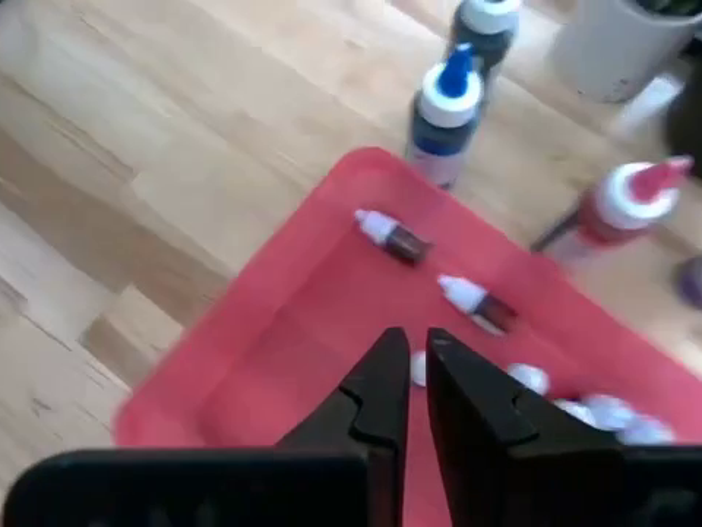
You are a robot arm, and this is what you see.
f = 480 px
Estimate how far from the lens the spot at pixel (91, 352) is. Use a full sentence.
By my estimate, the spot at pixel (91, 352) is 284 millimeters from the camera.
checking depth order, the spot at pixel (312, 305) or the spot at pixel (342, 407) nearer the camera? Use a full sentence.
Between the spot at pixel (312, 305) and the spot at pixel (342, 407), the one closer to the camera is the spot at pixel (342, 407).
What distance separates the spot at pixel (312, 305) from the spot at pixel (342, 407)? Use a full sentence.
Taking depth into account, the spot at pixel (312, 305) and the spot at pixel (342, 407) are 221 millimeters apart.
Is the spot at pixel (394, 196) less than 100 millimeters away from where the picture was taken? (Y/N)
N
Along the viewing direction, how far away is the spot at pixel (593, 176)? Use a full sentence.
The depth of the spot at pixel (593, 176) is 309 millimeters.
How much greater is the camera distance to the spot at pixel (392, 75) than to the spot at pixel (563, 334)? Use a full sentence.
The depth gap between the spot at pixel (563, 334) and the farther spot at pixel (392, 75) is 62 millimeters.
How much is the distance from the spot at pixel (91, 352) to the spot at pixel (563, 334)? Use a full sentence.
A straight line from the spot at pixel (91, 352) to the spot at pixel (563, 334) would be 276 millimeters long.
For the log: distance between the spot at pixel (392, 75) and the spot at pixel (394, 196)? Use a full sentence.
In the real scene, the spot at pixel (392, 75) and the spot at pixel (394, 196) are separated by 110 millimeters, point to point.
